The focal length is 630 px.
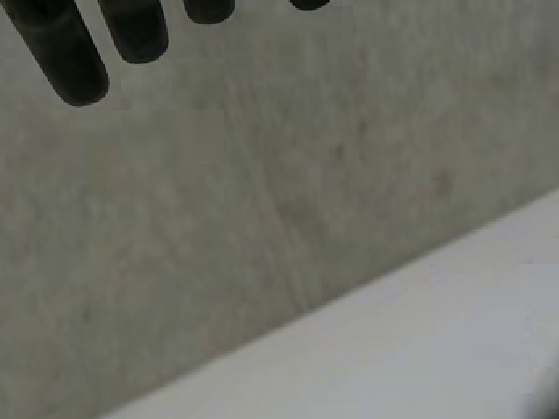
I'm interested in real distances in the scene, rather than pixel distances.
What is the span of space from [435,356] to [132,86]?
37.8 cm

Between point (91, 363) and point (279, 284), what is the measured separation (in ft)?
0.669

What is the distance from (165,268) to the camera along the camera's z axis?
2.104 ft

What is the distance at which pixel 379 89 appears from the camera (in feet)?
2.311

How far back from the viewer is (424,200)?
73.0 centimetres

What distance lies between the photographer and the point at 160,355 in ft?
2.108

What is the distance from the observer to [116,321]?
0.629 m

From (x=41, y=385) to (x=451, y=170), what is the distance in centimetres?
49.8

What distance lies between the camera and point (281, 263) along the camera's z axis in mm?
679

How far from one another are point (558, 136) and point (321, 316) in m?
0.392

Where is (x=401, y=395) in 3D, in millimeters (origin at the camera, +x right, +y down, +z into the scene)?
(97, 147, 486)

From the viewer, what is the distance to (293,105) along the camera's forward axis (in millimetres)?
675

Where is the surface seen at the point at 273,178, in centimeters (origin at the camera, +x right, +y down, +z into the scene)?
(-0.6, -3.2, 67.2)

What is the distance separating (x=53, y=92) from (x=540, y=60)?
561 mm

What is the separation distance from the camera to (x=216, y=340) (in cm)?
65.9

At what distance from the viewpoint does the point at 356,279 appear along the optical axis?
70.5 centimetres

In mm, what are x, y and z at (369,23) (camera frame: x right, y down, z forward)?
(99, -203, 697)

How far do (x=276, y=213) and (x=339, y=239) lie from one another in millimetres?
78
